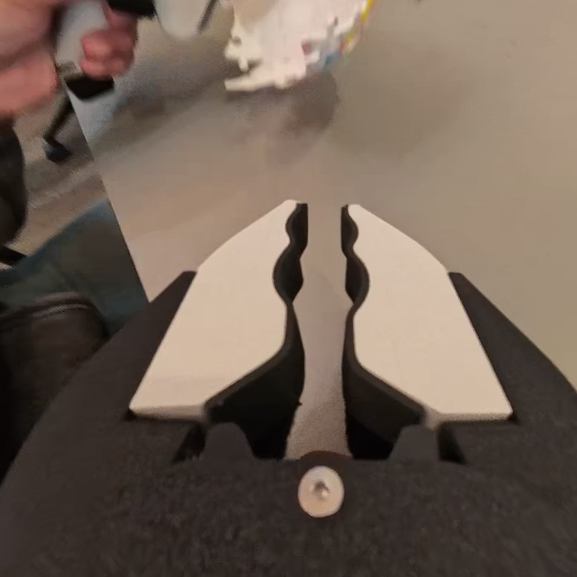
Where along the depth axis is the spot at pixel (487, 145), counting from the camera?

19 cm.

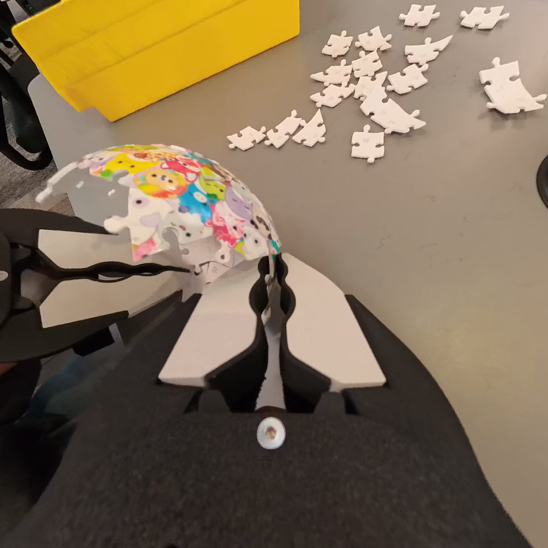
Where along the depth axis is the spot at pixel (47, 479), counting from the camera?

20 cm.

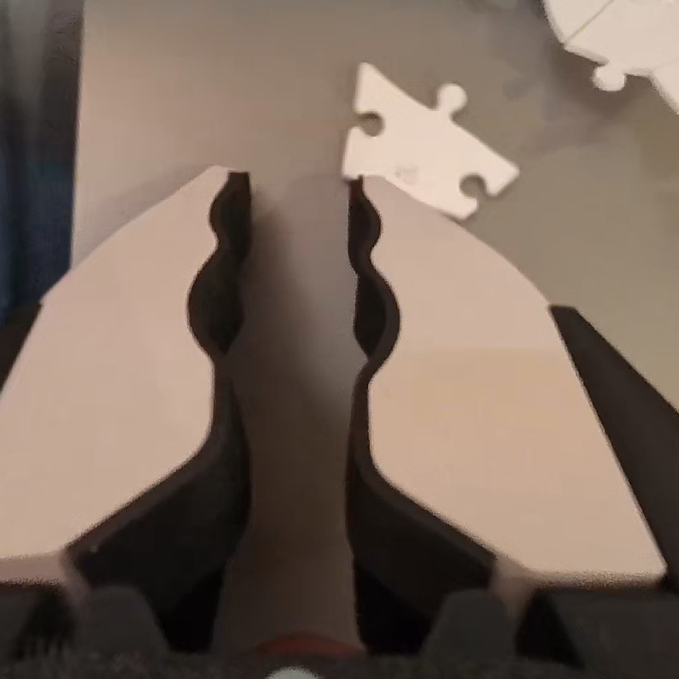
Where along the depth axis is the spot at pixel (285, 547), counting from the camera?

15 cm.

